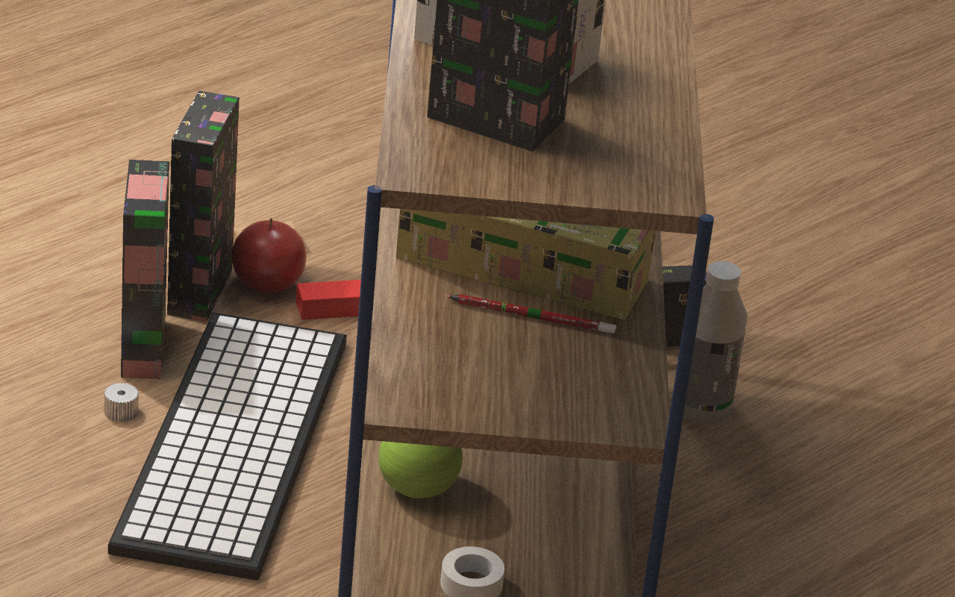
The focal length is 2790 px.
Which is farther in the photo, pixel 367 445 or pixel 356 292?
pixel 356 292

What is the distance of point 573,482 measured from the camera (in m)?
2.46

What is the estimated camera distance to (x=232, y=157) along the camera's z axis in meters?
2.63

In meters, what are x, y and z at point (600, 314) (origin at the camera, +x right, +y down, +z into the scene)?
(0.101, 0.013, 2.304)

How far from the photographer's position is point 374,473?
8.036 ft

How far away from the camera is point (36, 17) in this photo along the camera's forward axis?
10.196 feet

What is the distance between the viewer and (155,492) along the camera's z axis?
7.871 feet

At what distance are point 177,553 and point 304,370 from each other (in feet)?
0.94

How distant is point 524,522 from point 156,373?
0.39m

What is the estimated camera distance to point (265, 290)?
8.775 ft

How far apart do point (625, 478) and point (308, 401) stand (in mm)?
297

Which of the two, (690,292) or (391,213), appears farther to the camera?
(391,213)

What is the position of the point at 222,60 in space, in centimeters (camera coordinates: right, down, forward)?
(-28.0, -26.1, 306.2)

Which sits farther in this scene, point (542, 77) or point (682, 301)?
point (682, 301)

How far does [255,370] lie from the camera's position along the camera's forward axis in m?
2.56

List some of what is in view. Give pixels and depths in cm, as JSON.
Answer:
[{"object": "gear", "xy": [121, 402], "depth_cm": 249.5}]

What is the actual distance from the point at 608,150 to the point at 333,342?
0.58 m

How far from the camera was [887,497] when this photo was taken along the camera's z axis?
8.228 ft
